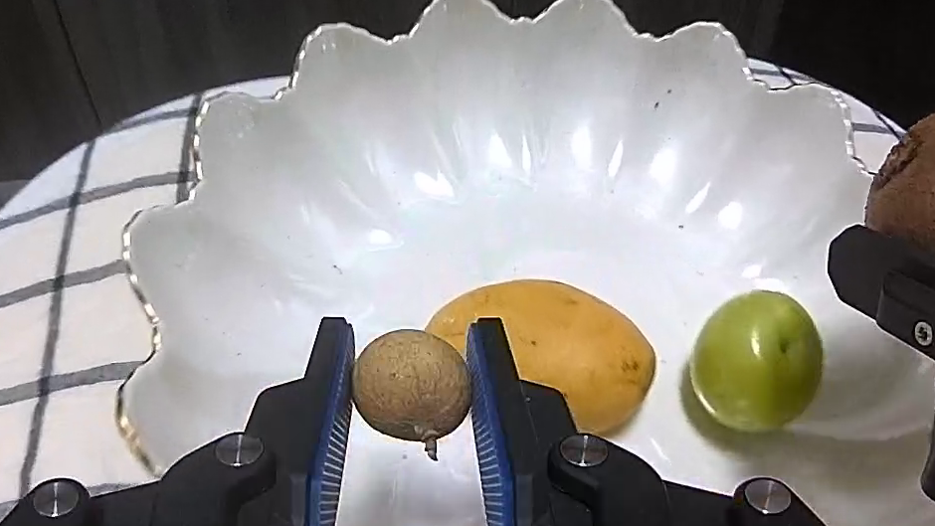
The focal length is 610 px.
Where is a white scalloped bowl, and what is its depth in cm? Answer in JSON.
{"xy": [517, 142], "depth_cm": 28.1}
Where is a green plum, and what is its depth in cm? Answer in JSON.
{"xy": [756, 373], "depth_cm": 16.2}
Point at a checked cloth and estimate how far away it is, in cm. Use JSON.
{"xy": [20, 351], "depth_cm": 21.8}
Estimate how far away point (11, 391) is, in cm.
20.4
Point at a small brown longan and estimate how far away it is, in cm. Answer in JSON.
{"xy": [413, 386], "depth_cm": 10.3}
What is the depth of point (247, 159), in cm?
22.6
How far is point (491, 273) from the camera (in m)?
0.246
